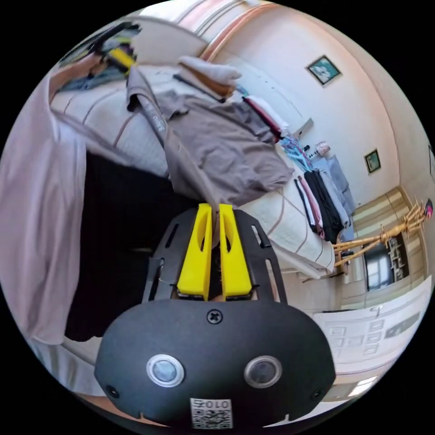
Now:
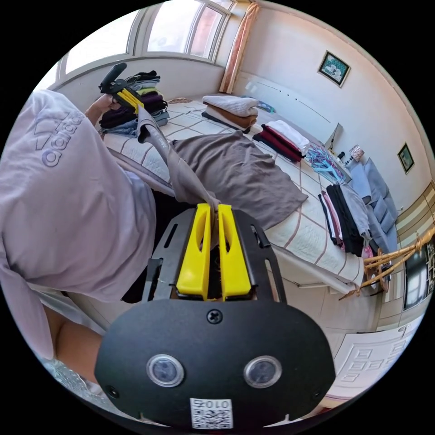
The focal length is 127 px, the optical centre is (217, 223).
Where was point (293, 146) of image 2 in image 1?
[274, 125]
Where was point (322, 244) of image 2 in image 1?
[304, 232]
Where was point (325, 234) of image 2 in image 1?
[304, 220]
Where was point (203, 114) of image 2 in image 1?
[175, 76]
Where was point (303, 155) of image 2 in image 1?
[282, 136]
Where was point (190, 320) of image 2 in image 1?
on the gripper
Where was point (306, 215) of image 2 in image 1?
[289, 200]
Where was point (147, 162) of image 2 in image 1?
[91, 118]
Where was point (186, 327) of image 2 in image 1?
on the gripper
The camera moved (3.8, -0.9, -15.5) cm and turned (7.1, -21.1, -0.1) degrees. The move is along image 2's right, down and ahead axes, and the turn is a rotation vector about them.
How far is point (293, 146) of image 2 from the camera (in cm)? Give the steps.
Match in image 1: (274, 125)
Lens distortion: too large to triangulate
Depth ~ 60.4 cm
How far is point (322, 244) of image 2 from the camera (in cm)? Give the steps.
Match in image 1: (304, 232)
Lens distortion: too large to triangulate
Depth ~ 45.0 cm
